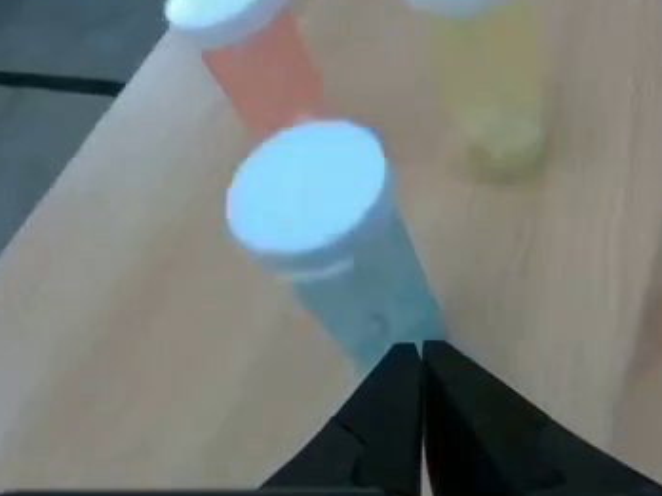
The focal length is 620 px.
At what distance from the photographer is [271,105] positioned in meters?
0.15

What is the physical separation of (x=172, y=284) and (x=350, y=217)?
4.05 inches

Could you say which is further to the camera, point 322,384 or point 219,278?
point 219,278

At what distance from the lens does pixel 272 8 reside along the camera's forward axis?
0.14 meters

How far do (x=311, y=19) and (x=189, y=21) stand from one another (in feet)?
0.34

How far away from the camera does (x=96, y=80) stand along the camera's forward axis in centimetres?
190.6

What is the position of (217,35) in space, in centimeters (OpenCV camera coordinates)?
(-2.3, -4.4, 13.1)

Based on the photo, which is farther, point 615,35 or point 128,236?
point 128,236

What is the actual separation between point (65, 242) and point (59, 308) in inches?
1.01

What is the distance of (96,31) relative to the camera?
2068 mm

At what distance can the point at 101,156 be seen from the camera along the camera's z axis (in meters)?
0.22

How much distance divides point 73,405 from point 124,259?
4.6cm

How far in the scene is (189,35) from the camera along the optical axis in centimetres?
13.2

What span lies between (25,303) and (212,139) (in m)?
0.08

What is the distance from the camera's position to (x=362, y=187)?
0.293ft

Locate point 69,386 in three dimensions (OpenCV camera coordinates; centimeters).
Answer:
(-7.1, 3.8, 16.9)

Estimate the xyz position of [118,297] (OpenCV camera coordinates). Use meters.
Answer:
(-0.061, 0.014, 0.181)

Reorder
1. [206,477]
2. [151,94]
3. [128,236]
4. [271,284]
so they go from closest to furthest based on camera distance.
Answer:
1. [206,477]
2. [271,284]
3. [128,236]
4. [151,94]

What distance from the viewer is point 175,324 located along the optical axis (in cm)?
16.9

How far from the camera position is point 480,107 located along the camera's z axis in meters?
0.14

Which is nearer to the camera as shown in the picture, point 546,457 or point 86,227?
point 546,457

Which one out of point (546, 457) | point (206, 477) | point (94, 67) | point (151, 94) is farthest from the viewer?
point (94, 67)

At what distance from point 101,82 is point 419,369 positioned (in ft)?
6.55
